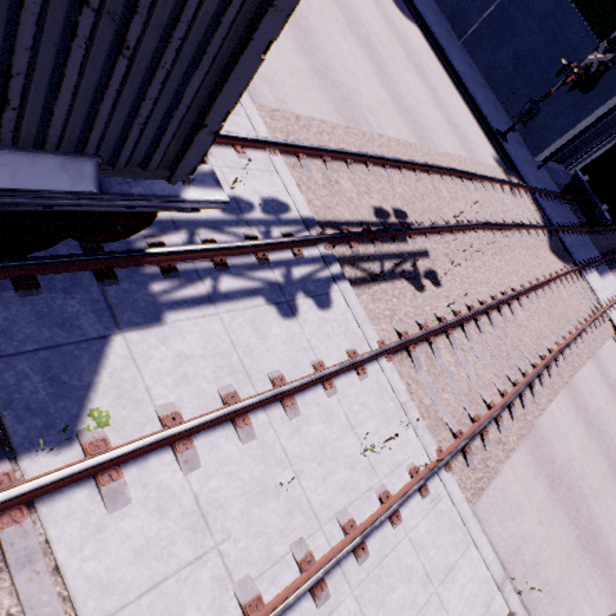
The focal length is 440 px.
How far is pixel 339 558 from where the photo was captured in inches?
195

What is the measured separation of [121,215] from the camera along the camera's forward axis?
4748 millimetres

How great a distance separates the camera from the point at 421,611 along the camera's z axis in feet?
17.9

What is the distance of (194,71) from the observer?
3593 mm

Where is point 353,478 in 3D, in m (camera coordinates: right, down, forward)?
(0.64, 2.35, 5.91)

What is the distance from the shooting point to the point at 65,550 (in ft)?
12.7

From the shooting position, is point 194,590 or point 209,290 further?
point 209,290

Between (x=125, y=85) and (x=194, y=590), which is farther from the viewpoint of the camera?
(x=194, y=590)

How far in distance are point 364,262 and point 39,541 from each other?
6669 millimetres

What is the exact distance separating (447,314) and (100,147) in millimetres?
7736

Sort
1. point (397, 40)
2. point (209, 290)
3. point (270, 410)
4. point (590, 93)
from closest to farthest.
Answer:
point (270, 410)
point (209, 290)
point (397, 40)
point (590, 93)

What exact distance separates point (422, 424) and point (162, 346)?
4.39 metres

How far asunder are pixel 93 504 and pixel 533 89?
2670 centimetres

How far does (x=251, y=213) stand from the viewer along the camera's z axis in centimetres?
740

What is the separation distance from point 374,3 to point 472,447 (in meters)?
18.6

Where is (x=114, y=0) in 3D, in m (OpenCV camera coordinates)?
(-1.15, -1.84, 2.95)

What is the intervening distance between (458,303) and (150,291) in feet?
23.9

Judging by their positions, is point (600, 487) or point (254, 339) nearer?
point (254, 339)

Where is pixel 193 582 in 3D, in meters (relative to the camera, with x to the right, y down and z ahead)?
(-1.09, 2.64, 4.23)

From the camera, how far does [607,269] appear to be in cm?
2180

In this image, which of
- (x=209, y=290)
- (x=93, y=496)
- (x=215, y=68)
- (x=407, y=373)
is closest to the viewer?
(x=215, y=68)

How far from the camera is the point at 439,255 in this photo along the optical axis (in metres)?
11.2

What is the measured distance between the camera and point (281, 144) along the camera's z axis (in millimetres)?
8729
